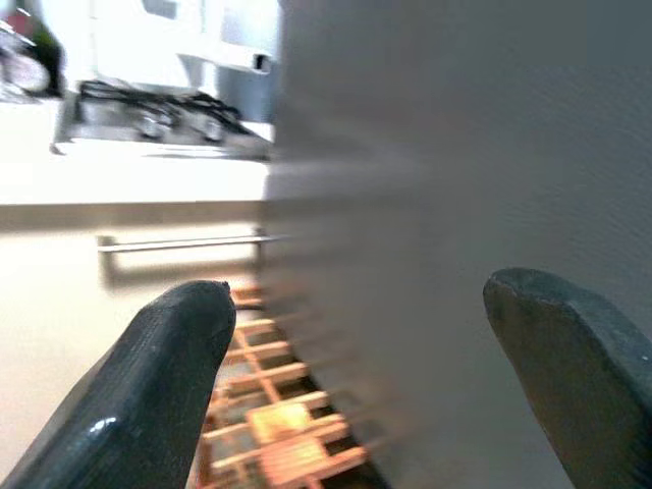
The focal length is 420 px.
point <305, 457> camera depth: 13.2 inches
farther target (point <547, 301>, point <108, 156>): Point <108, 156>
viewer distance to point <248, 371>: 17.5 inches
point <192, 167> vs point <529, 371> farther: Point <192, 167>
